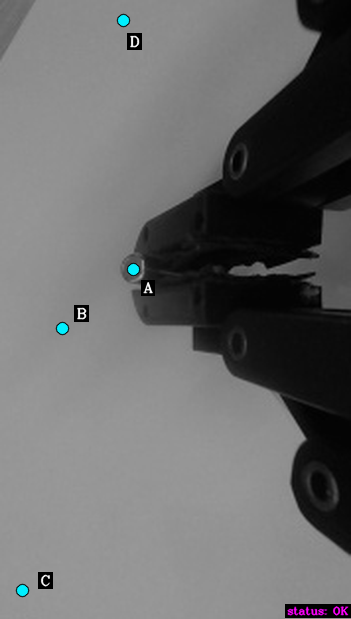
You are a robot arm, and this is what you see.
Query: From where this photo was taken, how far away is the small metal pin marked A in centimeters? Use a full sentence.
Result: In camera coordinates, the small metal pin marked A has a depth of 10.1 cm.
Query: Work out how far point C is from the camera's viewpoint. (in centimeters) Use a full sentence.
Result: As far as I can tell, point C is 19.0 cm from the camera.
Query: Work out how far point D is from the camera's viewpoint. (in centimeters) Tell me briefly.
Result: The scene depth at point D is 16.7 cm.
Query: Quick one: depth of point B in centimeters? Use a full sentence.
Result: From where the picture was taken, point B is about 18.0 cm away.
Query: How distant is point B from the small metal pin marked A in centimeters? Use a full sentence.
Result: The distance of the small metal pin marked A from point B is about 8.9 cm.
